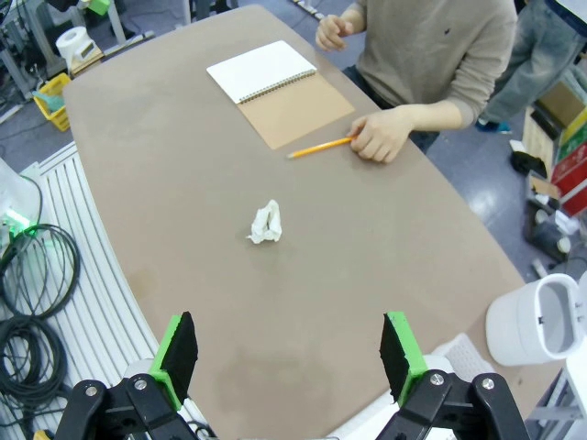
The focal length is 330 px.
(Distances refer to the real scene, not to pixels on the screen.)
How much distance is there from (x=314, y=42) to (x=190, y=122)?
5.888 ft

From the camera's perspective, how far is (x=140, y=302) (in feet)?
1.573

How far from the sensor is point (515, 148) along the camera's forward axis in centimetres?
185.3

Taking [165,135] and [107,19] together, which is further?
[107,19]

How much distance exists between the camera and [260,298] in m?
0.499

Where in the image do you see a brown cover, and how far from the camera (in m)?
(280, 86), 0.676 m

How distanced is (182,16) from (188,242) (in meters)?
2.370

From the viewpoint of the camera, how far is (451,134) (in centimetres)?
186.5

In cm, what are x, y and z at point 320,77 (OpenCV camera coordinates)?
(6.0, -33.8, 69.8)

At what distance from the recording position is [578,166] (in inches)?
58.72

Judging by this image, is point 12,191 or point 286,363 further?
point 12,191

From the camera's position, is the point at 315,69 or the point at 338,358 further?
the point at 315,69

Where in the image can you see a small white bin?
(541, 322)

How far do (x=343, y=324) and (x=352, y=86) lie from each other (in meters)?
0.510

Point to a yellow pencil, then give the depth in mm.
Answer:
(319, 148), 612 mm

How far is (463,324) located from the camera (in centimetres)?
50.1

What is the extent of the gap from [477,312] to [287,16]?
2.403 meters

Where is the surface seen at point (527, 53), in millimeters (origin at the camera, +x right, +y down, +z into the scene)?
(1332, -992, 1370)

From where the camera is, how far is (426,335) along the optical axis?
0.492m

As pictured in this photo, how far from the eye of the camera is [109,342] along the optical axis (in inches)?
22.62
